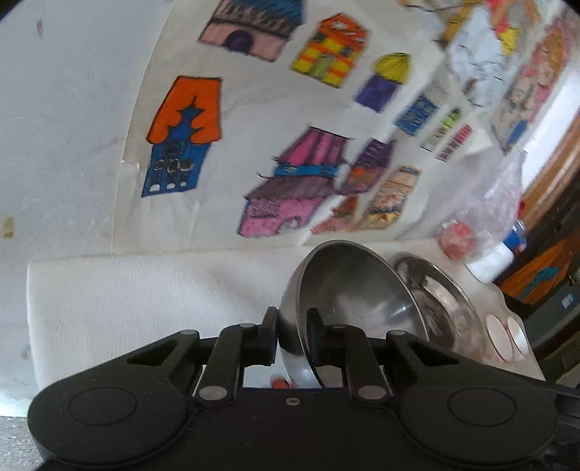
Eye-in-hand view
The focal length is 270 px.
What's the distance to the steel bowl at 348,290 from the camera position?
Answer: 7.1 inches
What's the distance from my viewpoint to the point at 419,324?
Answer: 6.9 inches
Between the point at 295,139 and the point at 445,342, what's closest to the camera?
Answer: The point at 295,139
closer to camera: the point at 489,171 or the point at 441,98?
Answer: The point at 441,98
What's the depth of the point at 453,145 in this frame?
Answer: 10.9 inches
